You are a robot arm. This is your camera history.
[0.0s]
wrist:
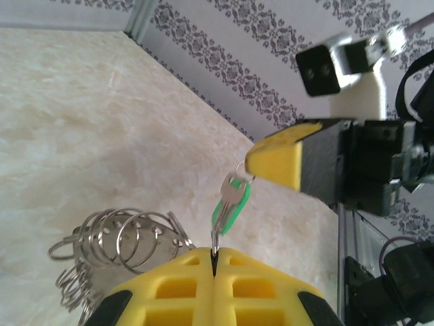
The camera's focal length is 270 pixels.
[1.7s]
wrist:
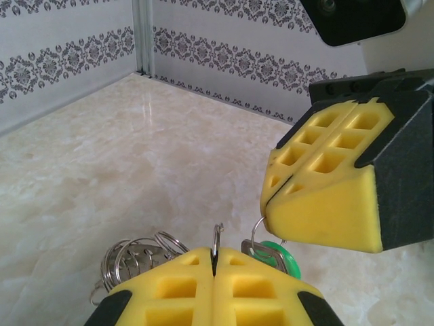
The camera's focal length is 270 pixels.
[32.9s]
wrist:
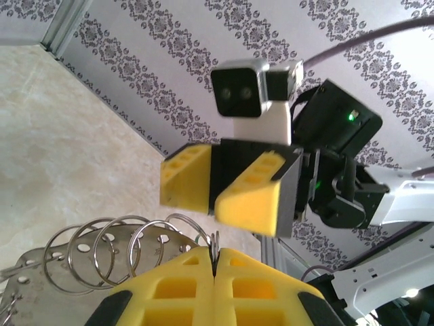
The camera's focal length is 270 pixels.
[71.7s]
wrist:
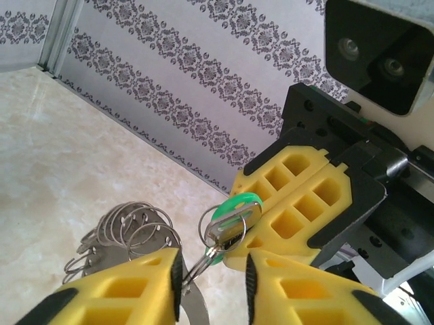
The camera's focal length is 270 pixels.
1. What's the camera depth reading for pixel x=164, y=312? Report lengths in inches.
2.7
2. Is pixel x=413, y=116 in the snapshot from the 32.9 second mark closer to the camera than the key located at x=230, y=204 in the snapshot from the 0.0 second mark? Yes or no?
No.
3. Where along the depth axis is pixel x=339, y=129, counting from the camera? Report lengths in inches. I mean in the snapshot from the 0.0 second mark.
7.4
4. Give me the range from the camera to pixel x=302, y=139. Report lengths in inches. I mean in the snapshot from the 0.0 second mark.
7.2
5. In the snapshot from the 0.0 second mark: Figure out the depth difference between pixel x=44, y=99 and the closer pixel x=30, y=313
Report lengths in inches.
6.5
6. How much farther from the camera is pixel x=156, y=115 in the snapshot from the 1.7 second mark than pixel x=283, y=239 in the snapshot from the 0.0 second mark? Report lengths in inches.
4.5
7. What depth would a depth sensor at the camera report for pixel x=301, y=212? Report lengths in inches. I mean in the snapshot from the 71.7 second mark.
4.6
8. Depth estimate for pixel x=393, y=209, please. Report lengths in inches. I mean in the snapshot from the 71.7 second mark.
5.1
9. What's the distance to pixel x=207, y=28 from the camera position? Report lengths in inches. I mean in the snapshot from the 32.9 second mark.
23.8
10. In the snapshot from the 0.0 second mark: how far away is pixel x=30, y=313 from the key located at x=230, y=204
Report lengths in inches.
7.3
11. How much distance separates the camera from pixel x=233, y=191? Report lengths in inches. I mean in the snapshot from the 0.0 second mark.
7.7
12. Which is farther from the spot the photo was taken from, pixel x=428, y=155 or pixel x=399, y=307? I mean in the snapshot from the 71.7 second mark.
pixel x=399, y=307
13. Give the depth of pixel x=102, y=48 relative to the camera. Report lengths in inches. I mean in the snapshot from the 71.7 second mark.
25.8
